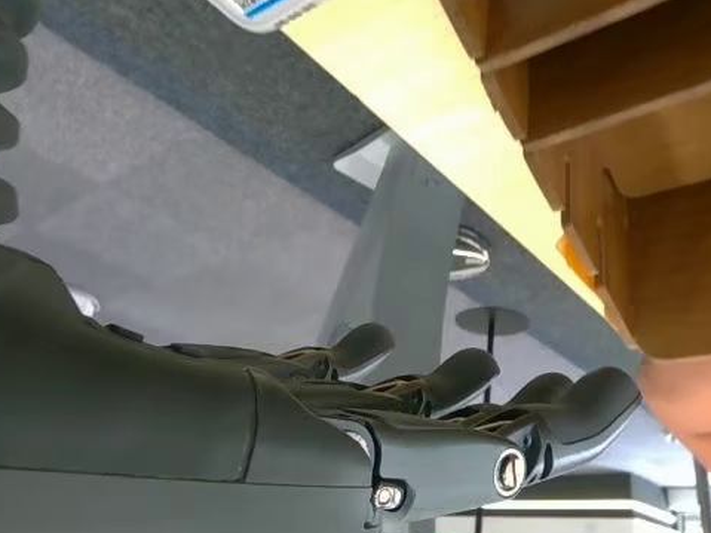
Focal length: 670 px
- How long would a straight line from pixel <687, 300> to pixel <64, 181> be (m)? No need to be exact. Just the number.
= 1.9
- Is pixel <597, 86> set back farther from the camera than pixel <64, 181>? Answer yes or no.
= No.
- checking depth order, pixel <110, 106> or pixel <128, 183> nearer the camera?
= pixel <110, 106>
- What's nearer the camera in this picture, pixel <355, 208> or pixel <710, 119>?
= pixel <710, 119>
- Can you tell how far pixel <687, 300> is from the camera (m)? No need to be exact. Just the number.
= 0.2
